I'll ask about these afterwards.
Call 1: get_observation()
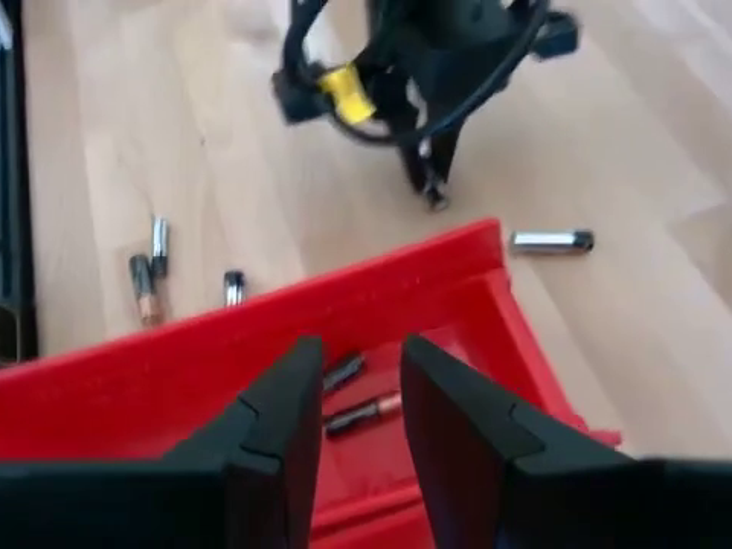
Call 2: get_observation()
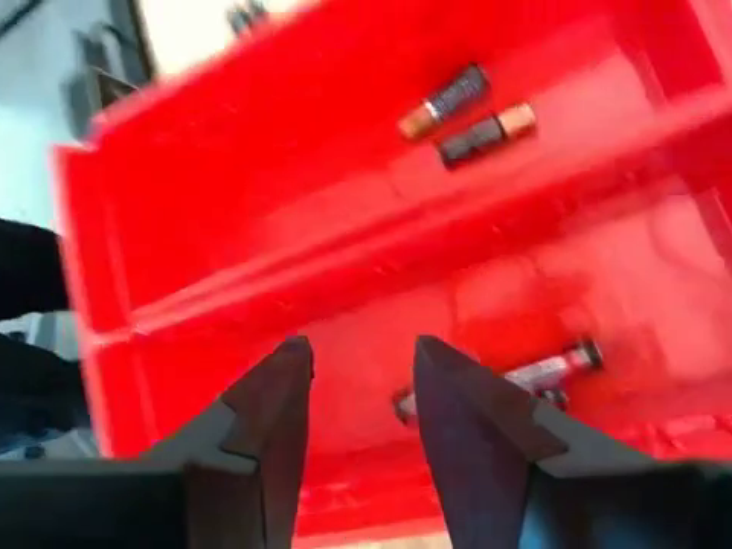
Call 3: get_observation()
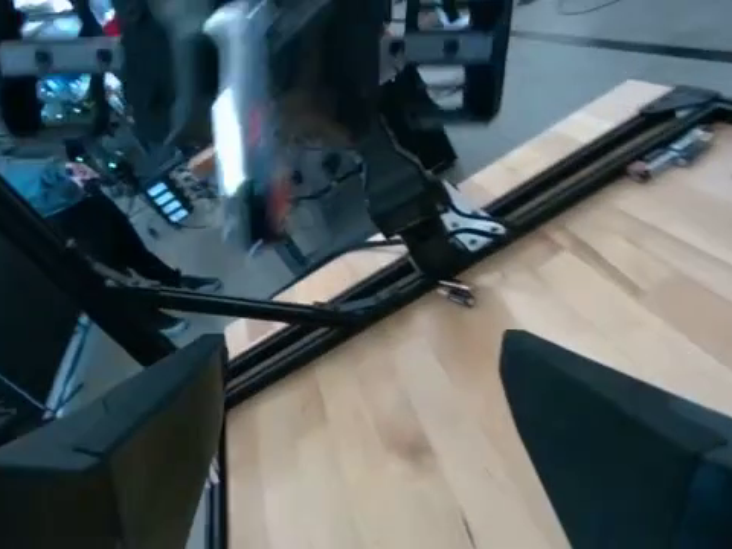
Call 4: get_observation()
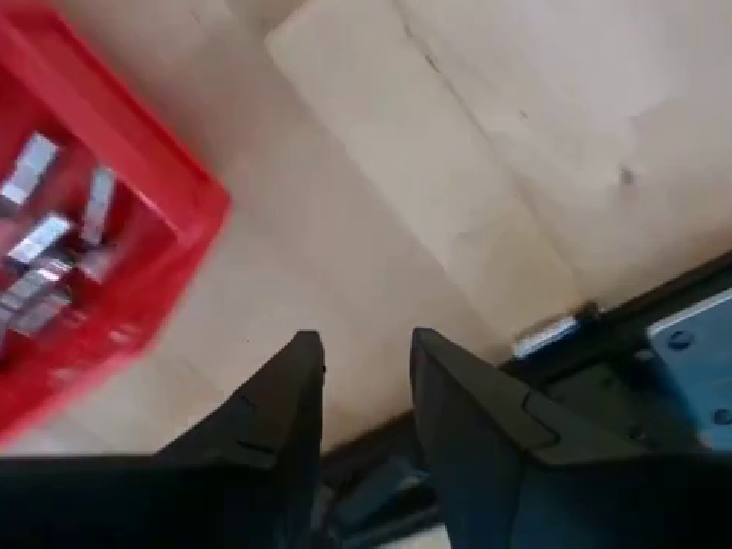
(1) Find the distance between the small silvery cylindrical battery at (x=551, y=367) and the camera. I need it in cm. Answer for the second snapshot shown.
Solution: 23 centimetres
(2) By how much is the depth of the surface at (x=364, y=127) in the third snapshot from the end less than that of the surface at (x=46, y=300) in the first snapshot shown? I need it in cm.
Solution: 4 centimetres
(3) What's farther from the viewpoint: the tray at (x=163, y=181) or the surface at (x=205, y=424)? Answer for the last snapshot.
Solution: The tray at (x=163, y=181)
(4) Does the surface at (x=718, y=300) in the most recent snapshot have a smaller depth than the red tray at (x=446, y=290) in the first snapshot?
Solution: Yes
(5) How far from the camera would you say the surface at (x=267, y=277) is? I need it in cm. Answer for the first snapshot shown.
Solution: 34 centimetres
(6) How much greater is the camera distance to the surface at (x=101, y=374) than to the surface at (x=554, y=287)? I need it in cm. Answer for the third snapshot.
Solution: 223 centimetres
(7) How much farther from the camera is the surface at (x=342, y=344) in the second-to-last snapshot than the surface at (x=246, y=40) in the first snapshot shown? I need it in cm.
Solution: 22 centimetres
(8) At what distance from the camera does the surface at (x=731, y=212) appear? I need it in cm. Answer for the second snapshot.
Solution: 22 centimetres
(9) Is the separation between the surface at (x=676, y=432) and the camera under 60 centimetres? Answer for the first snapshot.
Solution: Yes
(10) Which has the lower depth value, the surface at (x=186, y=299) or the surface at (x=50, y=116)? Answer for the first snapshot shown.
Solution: The surface at (x=186, y=299)
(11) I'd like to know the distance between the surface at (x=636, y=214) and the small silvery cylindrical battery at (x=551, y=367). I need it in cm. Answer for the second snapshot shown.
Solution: 8 centimetres
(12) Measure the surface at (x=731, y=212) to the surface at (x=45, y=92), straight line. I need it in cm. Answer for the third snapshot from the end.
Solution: 200 centimetres
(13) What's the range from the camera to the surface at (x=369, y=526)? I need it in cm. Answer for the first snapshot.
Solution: 19 centimetres
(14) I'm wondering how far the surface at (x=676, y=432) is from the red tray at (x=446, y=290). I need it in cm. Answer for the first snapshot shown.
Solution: 15 centimetres
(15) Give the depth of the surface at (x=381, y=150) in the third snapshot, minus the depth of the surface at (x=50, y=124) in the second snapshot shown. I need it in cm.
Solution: -106 centimetres
